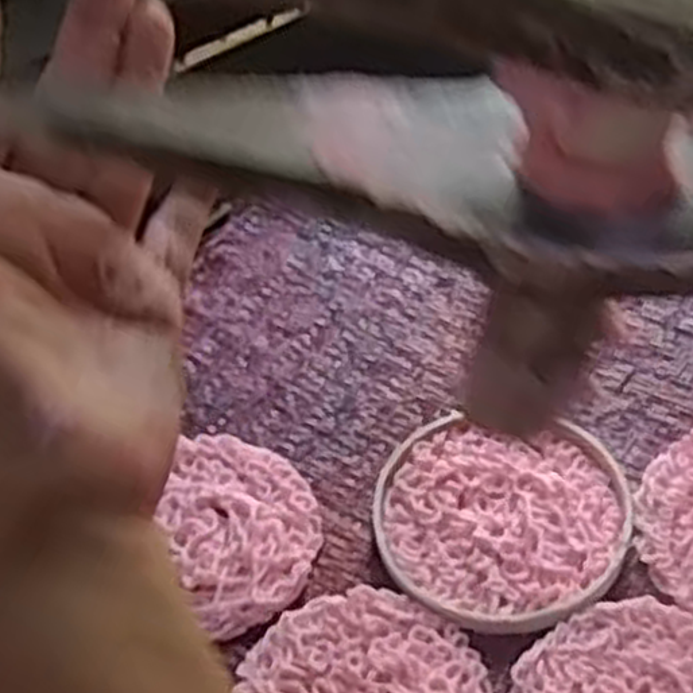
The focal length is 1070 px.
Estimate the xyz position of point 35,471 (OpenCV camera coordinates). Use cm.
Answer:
(-7.2, 3.0, 25.1)

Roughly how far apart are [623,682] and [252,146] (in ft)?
0.653

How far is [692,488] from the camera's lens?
36.9 centimetres

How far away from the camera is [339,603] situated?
1.156 ft

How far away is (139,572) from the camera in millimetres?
258

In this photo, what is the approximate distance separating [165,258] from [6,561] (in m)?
0.105

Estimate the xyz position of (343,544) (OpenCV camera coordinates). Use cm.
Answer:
(-0.1, 7.1, 37.6)

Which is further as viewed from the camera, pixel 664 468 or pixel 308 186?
pixel 664 468

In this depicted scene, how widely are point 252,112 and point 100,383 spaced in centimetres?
7.8

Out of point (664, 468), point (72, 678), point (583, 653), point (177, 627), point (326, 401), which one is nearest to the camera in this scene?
point (72, 678)

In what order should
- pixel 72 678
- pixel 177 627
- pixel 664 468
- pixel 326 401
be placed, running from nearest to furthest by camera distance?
pixel 72 678
pixel 177 627
pixel 664 468
pixel 326 401

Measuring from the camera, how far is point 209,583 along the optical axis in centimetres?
35.7

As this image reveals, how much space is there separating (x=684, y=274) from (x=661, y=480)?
0.154m

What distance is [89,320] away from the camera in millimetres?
288

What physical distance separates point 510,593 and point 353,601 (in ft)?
0.172

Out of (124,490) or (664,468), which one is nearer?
(124,490)

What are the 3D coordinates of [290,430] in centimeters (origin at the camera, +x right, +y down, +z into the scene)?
(-2.1, 3.3, 40.7)

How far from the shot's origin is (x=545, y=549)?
0.358m

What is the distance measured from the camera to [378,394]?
41.5 cm

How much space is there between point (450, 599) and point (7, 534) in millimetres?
159

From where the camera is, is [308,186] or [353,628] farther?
[353,628]

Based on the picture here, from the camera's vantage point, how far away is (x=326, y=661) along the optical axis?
34.0 centimetres

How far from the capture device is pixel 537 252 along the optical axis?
0.769 feet
